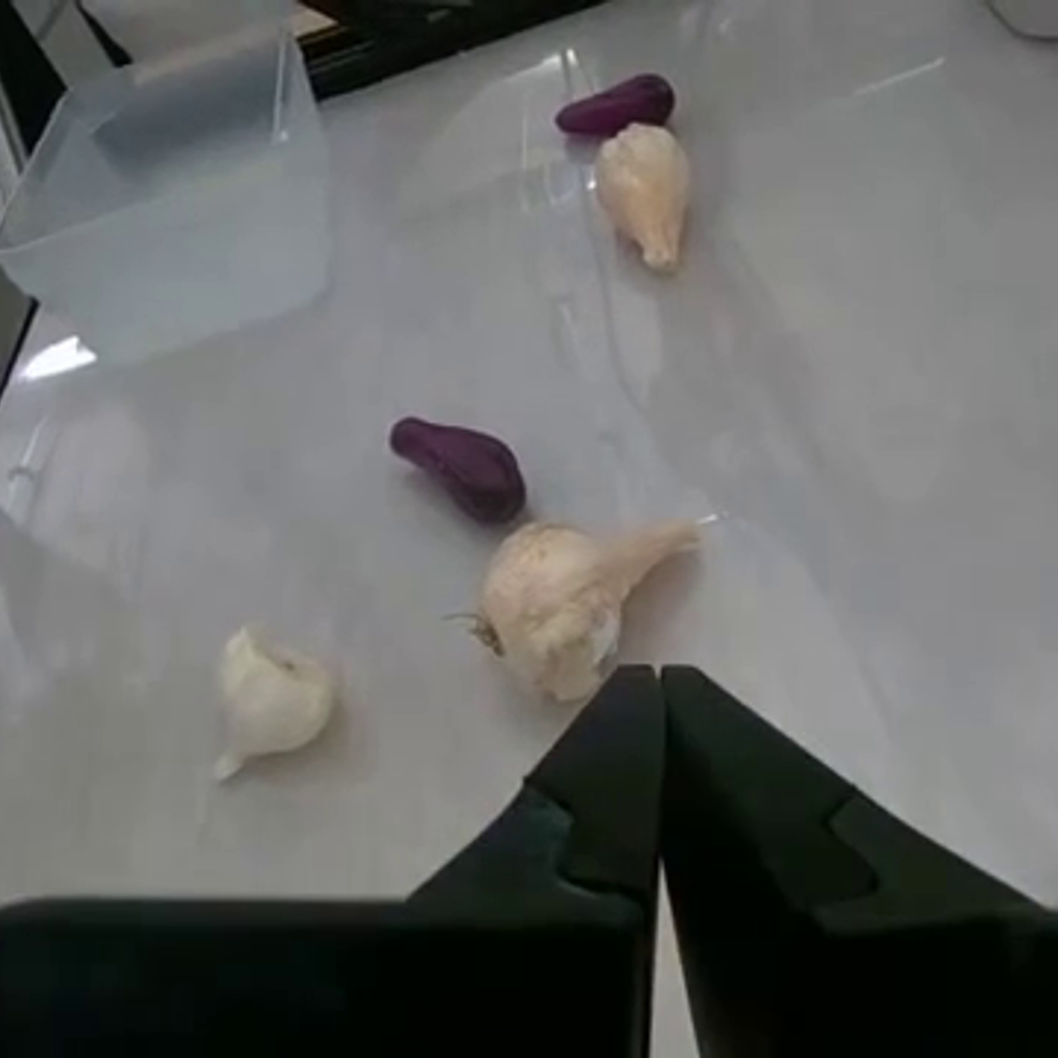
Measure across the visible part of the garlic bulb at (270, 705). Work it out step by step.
Real size ≈ 2.7 cm
Edge pixels: (223, 704), (329, 708)
Apparent size = √((329 − 223)² + (708 − 704)²) = 106 px
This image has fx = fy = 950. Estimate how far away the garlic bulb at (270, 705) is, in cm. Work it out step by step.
Distance = focal length × real size ÷ apparent size = 950 × 2.7 ÷ 106 = 24.2 cm
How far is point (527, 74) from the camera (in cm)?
52.1
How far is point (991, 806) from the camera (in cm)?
20.9
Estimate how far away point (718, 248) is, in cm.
37.1
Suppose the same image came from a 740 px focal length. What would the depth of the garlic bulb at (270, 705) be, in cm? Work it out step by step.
Distance = focal length × real size ÷ apparent size = 740 × 2.7 ÷ 106 = 18.8 cm
